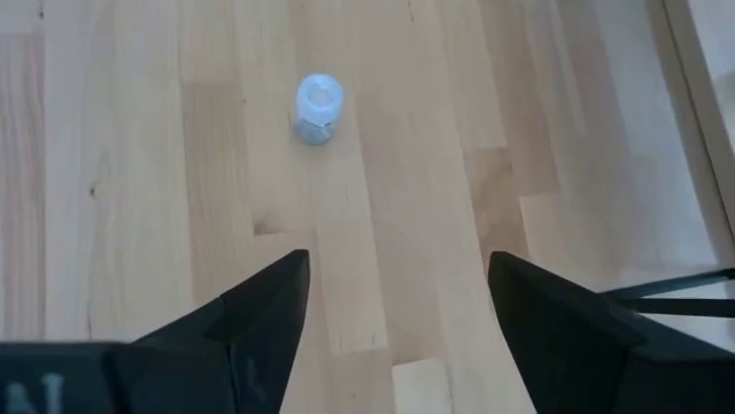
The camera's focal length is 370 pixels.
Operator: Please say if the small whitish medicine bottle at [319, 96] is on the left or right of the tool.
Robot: Left
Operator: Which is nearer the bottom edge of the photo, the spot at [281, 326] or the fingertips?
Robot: The spot at [281, 326]
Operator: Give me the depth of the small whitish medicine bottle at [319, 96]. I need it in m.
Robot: 0.261 m
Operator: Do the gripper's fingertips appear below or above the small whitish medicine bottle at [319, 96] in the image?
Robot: Below
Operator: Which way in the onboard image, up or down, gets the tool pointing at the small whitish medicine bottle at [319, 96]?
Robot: Up
